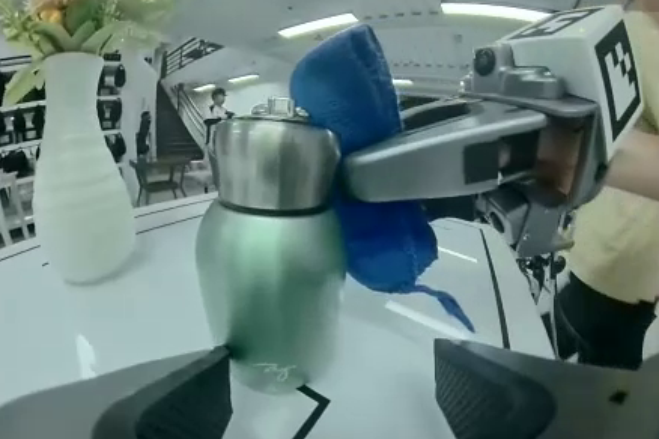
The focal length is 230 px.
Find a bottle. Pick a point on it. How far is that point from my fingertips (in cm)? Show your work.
Where the fingertips would meet: at (348, 336), depth ≈ 11.0 cm
Bottle: at (271, 257), depth ≈ 7.7 cm
Ahead = object depth - fingertip depth = 7.7 - 11.0 = -3.3 cm
Right of the fingertips ≈ -2.9 cm
Down from the fingertips ≈ -4.5 cm
Distance = √(ahead² + right² + down²) = √((-3.3)² + (-2.9)² + (-4.5)²) = 6.3 cm
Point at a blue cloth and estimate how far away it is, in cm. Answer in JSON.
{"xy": [340, 81], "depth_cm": 10.7}
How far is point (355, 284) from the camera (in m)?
0.219
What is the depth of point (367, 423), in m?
0.098
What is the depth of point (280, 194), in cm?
7.6
